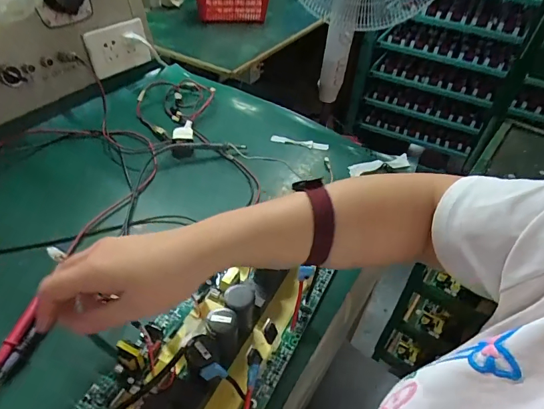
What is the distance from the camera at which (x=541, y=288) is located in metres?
0.269

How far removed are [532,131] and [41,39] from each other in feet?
3.341

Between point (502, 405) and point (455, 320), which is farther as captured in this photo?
point (455, 320)

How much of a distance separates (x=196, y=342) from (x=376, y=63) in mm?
1366

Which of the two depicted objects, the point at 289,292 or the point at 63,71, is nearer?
the point at 289,292

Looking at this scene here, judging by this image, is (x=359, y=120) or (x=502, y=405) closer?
(x=502, y=405)

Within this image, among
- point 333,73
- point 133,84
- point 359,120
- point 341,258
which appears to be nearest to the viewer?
point 341,258

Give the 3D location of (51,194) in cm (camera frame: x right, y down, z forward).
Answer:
(-31.7, -1.4, 57.7)

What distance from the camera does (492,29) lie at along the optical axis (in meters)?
1.301

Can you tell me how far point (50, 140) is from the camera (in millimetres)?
590

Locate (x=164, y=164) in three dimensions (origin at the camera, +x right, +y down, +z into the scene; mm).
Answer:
(-157, -58, 585)

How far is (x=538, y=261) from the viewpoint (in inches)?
10.63

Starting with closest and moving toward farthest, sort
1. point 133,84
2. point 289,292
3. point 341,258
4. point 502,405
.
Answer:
point 502,405
point 341,258
point 289,292
point 133,84

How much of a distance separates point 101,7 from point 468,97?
3.921ft

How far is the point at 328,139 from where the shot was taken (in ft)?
2.144

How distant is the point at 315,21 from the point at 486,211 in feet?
2.429

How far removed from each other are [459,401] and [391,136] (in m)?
1.402

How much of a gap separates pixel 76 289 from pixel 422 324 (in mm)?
765

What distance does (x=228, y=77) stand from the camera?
83.6cm

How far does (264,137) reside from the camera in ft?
2.142

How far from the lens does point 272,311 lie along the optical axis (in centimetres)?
43.6

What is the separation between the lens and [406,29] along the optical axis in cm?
134.4

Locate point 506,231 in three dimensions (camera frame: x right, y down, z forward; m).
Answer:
(0.174, 0.020, 0.296)
